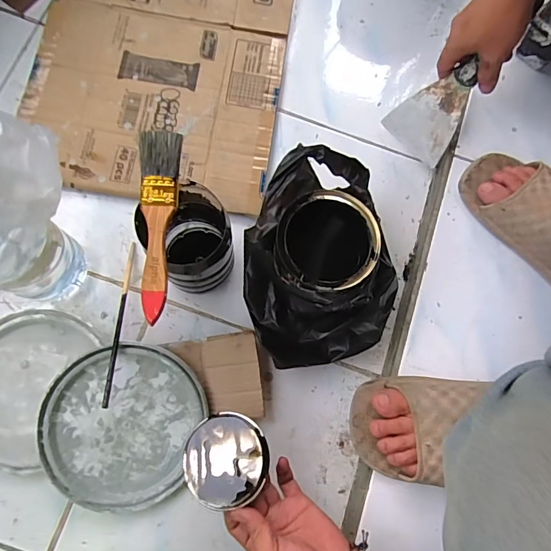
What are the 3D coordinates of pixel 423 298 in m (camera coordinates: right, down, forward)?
(0.179, 0.028, 0.497)

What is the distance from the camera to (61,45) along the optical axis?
561 mm

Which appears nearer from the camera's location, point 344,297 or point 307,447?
point 344,297

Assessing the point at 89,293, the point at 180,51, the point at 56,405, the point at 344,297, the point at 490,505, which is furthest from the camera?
the point at 180,51

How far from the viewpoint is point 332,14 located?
609mm

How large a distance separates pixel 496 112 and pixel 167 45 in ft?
1.515

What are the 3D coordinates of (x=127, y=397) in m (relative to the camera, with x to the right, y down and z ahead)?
(-0.167, 0.138, 0.464)

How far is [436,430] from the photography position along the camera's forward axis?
41.9 centimetres

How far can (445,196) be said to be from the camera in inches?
20.72

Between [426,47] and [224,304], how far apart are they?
49.3 cm

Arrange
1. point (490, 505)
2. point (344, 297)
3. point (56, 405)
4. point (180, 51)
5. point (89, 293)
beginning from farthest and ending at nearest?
point (180, 51), point (89, 293), point (56, 405), point (344, 297), point (490, 505)

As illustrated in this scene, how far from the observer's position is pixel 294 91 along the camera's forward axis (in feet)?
1.892

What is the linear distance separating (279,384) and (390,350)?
0.468 ft

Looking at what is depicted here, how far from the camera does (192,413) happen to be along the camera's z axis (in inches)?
18.64

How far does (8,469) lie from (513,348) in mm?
590

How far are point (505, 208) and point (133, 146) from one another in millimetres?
472

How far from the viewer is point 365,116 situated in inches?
22.95

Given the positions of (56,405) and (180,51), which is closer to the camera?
(56,405)

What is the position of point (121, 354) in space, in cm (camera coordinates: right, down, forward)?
(-17.4, 8.9, 46.6)

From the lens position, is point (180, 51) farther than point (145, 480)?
Yes

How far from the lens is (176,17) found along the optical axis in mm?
587

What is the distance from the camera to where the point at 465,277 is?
0.510 meters

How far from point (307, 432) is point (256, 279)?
191 mm
